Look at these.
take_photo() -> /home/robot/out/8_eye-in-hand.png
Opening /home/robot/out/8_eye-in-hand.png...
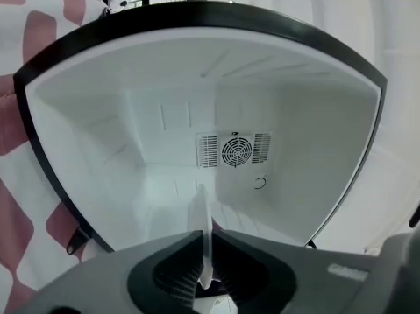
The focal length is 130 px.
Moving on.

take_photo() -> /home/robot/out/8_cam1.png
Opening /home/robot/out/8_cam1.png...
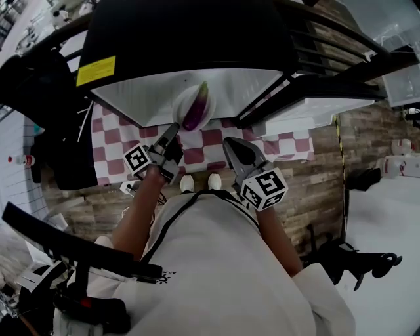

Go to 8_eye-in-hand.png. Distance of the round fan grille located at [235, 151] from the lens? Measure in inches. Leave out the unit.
13.9

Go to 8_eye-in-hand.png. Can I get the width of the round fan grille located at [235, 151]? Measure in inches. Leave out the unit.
3.4

